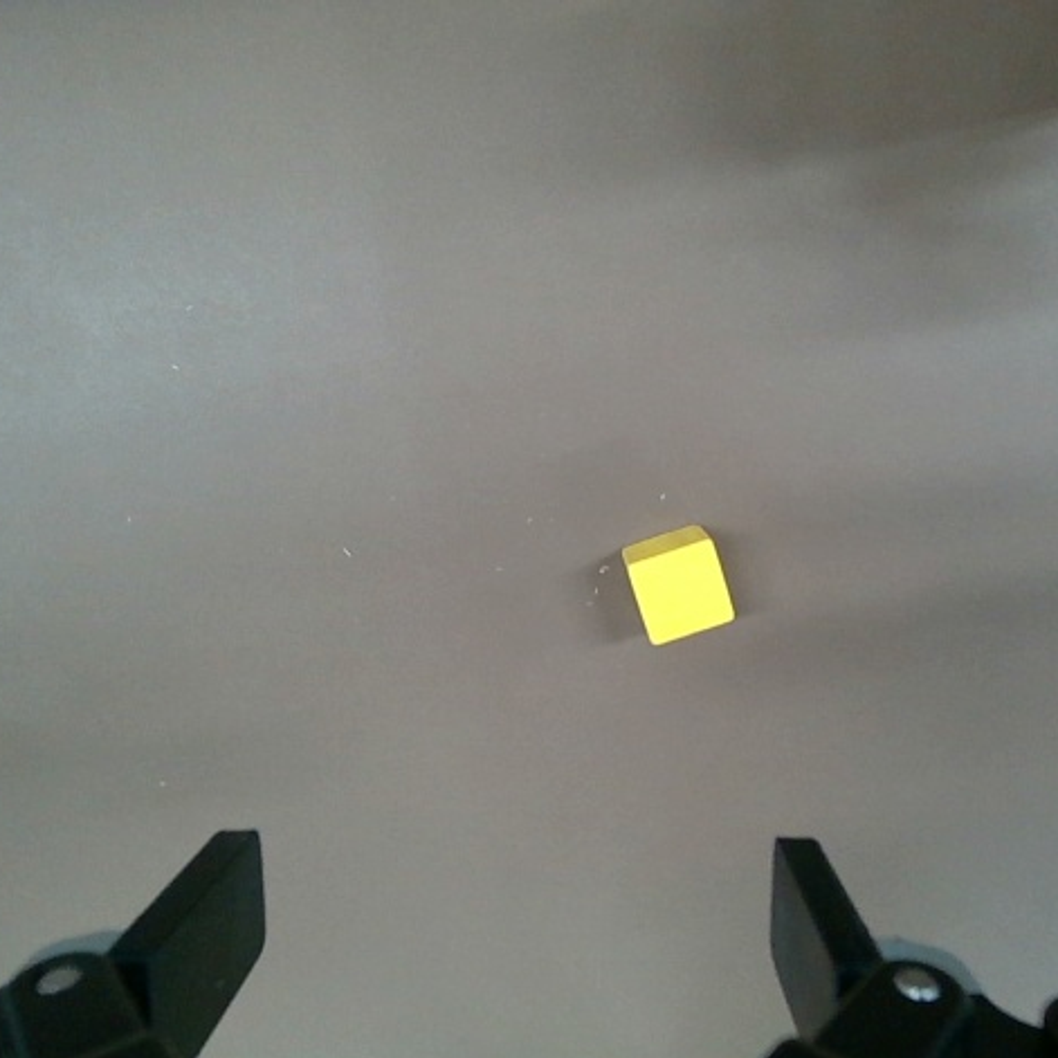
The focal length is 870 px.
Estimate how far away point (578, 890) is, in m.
0.57
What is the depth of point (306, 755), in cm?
54.5
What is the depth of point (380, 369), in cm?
49.8
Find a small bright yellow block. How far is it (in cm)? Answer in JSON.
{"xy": [679, 585], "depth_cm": 47.8}
